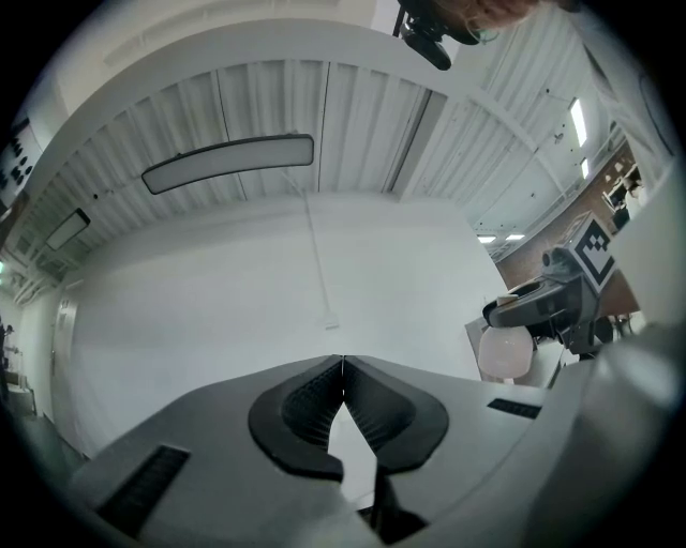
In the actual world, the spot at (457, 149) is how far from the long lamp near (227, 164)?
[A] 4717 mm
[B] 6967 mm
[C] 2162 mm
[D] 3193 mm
C
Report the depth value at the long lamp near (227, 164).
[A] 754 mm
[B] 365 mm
A
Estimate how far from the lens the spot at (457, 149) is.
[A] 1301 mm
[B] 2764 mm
A
